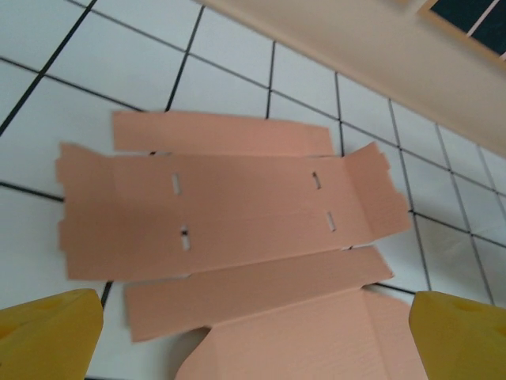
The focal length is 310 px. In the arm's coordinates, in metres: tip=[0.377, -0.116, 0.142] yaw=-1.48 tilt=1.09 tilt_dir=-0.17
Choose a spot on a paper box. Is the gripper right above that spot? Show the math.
Paper box: pixel (251, 190)
Where the gripper would land: (160, 349)
Error right in the picture ~ 0.060 m
Error up in the picture ~ 0.132 m
Picture right, in the arm's axes = (cos(yaw), sin(yaw)) = (cos(-1.48), sin(-1.48)) = (0.091, -0.996)
Picture up, in the arm's axes = (-sin(yaw), cos(yaw)) = (0.996, 0.091)
Move = error right * picture right + error up * picture up = 0.060 * (0.091, -0.996) + 0.132 * (0.996, 0.091) = (0.137, -0.048) m
New position = tip + move = (0.377, -0.116) + (0.137, -0.048) = (0.514, -0.164) m
Length of the move = sqrt(0.137**2 + (-0.048)**2) = 0.145 m
Lined up (within 0.02 m)? 0.145 >= 0.02, so no
